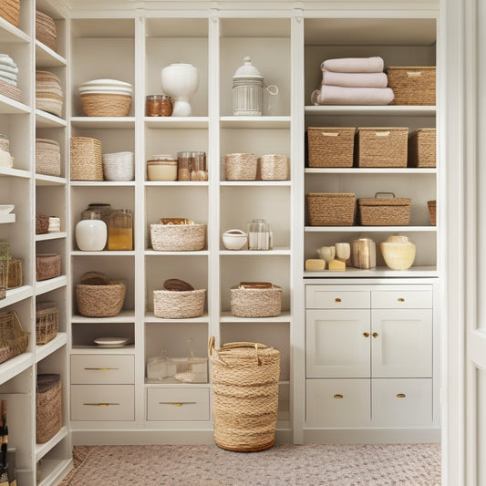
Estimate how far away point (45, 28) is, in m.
3.336
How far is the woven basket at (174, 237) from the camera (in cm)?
369.9
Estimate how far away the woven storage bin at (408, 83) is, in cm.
377.1
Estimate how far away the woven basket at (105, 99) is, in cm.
372.5
